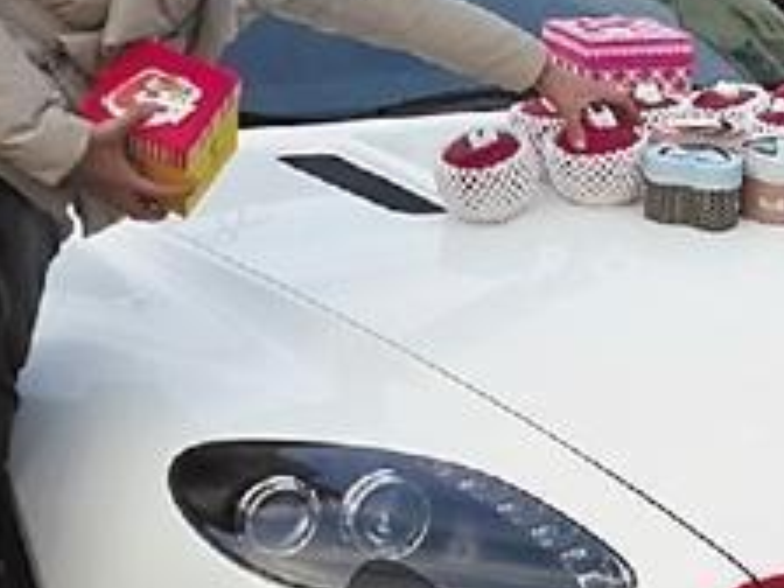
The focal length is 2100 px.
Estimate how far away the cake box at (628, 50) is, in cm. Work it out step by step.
Opposite edges: (543, 41), (697, 58)
Real span ≈ 25.7 cm
Span in pixels = √((697 − 543)² + (58 − 41)²) = 155 px
Distance = focal length × real span ÷ span in pixels = 2100 × 25.7 ÷ 155 = 348.2 cm
